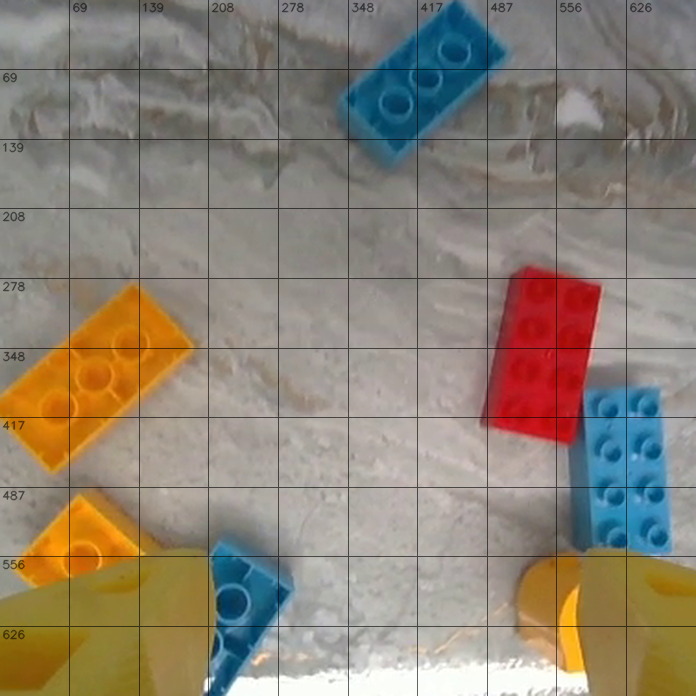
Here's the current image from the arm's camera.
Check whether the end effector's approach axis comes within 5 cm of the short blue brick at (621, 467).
no
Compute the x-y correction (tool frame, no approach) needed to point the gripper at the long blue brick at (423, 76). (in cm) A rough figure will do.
Just 1 cm to the right and 4 cm up.
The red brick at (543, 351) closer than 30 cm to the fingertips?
yes
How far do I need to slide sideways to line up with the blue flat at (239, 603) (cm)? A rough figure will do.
From here, 5 cm to the left.
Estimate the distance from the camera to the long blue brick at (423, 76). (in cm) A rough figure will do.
The depth is 28 cm.
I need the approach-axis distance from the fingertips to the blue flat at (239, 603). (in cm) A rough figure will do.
About 11 cm.
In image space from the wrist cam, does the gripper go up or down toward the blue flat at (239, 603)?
In the picture, down.
